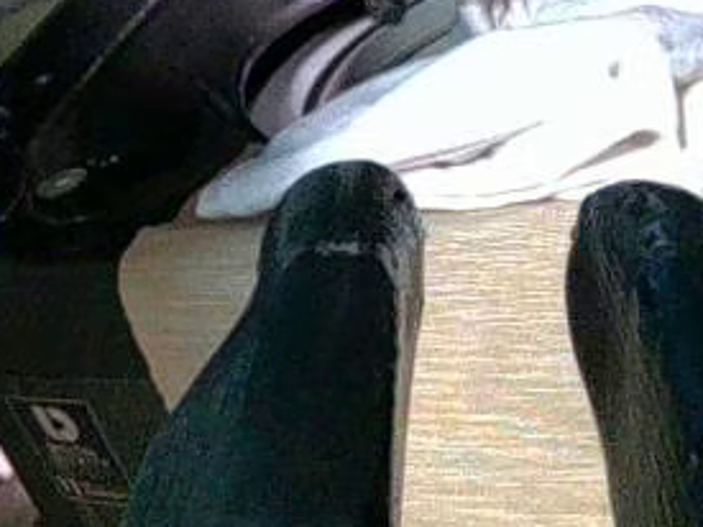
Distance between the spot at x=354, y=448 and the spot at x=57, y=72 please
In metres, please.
0.515 m
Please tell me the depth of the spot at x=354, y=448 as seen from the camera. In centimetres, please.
6.5 cm
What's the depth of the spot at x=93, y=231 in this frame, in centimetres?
42.7 cm
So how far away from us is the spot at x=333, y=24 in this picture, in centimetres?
67.7 cm
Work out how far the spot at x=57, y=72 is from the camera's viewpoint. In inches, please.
21.4 in
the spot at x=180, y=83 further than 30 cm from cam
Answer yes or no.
yes
